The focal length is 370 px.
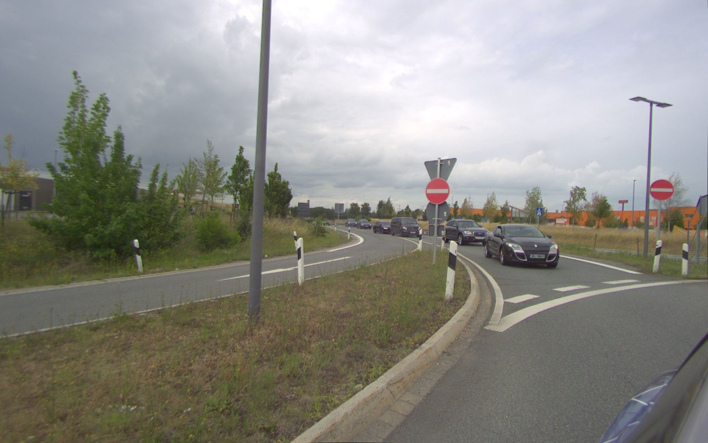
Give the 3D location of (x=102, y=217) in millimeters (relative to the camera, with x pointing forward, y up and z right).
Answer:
(14005, -19, -9438)

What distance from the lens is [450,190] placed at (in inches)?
414

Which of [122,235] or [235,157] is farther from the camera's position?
[235,157]

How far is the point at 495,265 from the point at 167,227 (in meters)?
13.3

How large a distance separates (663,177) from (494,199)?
175ft

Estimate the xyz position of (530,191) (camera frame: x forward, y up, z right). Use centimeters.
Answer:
(5349, 357, 2642)

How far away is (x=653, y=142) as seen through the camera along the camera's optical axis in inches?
659

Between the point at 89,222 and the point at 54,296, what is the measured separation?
751cm

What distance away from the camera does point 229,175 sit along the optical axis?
31.3 metres

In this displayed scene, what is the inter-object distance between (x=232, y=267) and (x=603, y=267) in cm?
1257

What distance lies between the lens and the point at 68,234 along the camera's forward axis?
13301 millimetres

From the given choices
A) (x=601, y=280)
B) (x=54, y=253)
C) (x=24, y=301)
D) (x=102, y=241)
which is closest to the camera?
(x=24, y=301)

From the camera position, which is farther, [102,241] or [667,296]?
[102,241]

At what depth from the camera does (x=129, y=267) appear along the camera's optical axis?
44.1 feet

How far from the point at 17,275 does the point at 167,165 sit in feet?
25.4

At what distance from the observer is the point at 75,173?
13.8 m

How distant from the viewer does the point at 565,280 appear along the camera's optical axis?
362 inches

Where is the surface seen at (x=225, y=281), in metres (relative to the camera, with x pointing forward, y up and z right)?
(9.23, -1.55, -3.11)

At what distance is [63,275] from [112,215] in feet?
10.5

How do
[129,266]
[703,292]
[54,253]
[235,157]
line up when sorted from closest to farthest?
[703,292] → [129,266] → [54,253] → [235,157]

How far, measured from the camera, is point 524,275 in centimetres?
994

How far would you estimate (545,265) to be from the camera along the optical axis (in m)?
12.5

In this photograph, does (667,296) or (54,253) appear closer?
(667,296)
